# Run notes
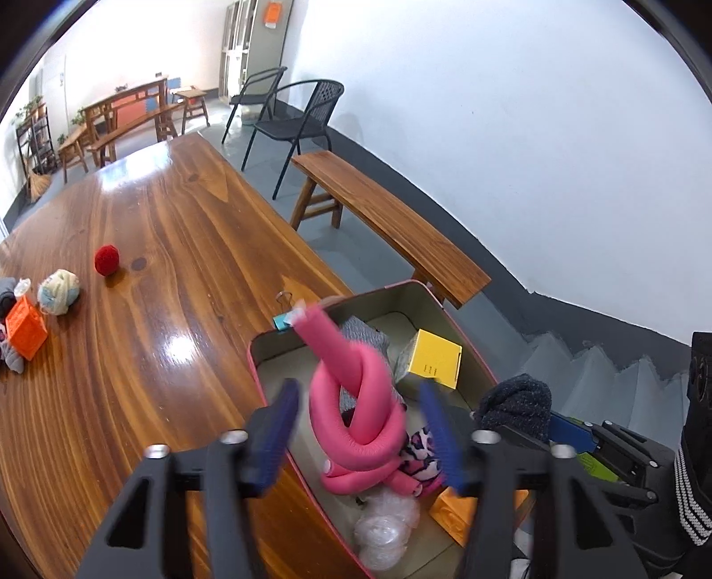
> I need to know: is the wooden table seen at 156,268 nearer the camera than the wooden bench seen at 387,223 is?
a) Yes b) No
a)
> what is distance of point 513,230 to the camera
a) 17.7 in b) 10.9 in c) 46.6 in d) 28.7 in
c)
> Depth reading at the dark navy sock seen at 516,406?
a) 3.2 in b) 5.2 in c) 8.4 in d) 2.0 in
b)
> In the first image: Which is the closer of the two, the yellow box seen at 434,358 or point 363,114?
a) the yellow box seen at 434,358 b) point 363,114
a)
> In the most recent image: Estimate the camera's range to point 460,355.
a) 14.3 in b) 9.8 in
b)
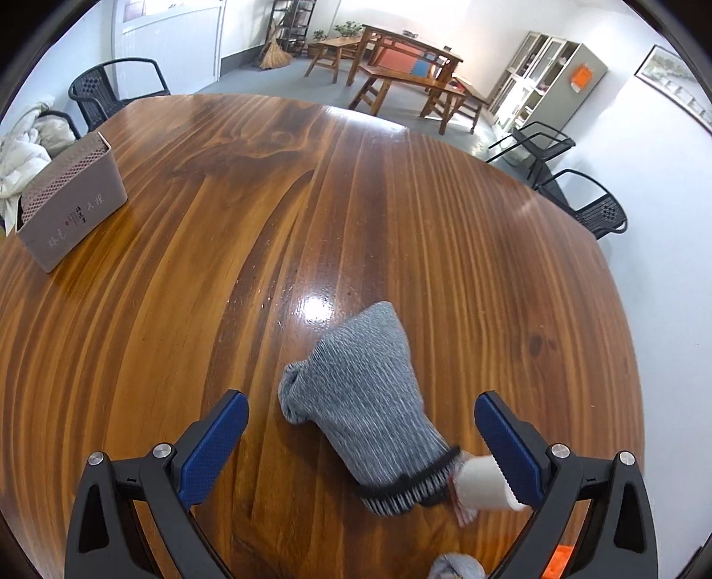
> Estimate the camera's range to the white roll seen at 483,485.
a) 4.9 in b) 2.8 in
a)
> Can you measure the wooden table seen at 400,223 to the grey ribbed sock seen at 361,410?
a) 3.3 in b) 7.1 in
b)
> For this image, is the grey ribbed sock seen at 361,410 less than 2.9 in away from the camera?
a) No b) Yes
a)
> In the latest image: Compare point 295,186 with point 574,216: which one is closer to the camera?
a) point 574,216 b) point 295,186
b)
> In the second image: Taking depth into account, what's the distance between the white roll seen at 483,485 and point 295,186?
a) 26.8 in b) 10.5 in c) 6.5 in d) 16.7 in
b)
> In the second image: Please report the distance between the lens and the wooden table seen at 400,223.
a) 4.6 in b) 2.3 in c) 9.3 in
c)
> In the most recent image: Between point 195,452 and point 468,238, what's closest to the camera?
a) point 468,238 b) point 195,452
b)
